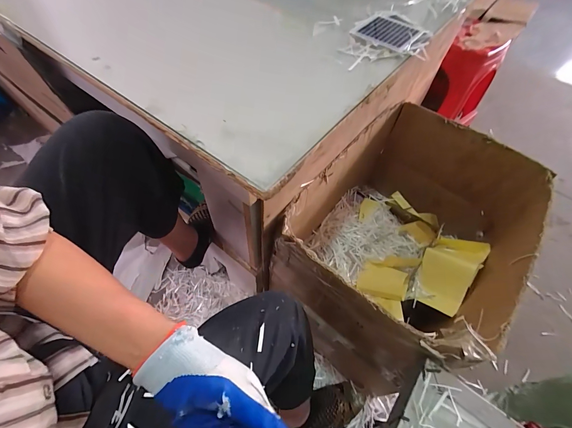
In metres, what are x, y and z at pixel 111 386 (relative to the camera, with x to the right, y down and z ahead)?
(-0.207, 0.205, 0.343)

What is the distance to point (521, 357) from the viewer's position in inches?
37.93

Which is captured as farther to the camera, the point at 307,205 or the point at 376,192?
the point at 376,192

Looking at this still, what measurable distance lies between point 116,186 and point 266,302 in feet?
0.89

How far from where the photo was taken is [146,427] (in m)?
0.31

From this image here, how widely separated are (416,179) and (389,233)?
0.21 m

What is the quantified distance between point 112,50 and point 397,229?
3.641 feet

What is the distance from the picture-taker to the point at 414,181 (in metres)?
0.93

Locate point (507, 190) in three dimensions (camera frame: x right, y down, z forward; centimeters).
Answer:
(57.3, -6.1, 74.9)

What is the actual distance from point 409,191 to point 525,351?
2.199 ft

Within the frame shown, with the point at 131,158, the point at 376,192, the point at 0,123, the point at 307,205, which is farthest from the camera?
the point at 0,123

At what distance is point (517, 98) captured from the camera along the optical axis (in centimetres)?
153.8

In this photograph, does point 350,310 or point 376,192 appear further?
point 376,192

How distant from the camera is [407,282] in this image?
73.5cm

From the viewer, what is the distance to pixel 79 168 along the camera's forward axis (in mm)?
365

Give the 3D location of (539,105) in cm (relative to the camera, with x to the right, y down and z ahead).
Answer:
(129.5, -55.7, 147.8)

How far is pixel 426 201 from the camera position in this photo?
0.94 metres

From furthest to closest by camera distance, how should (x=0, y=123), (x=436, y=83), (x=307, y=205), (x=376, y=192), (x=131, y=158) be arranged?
(x=0, y=123), (x=436, y=83), (x=376, y=192), (x=307, y=205), (x=131, y=158)

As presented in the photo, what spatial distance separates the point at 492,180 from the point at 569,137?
112.2cm

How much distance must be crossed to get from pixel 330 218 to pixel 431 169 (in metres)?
0.34

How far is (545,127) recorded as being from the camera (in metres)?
1.48

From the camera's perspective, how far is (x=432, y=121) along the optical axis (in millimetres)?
765

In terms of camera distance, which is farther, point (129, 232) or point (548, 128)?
point (548, 128)
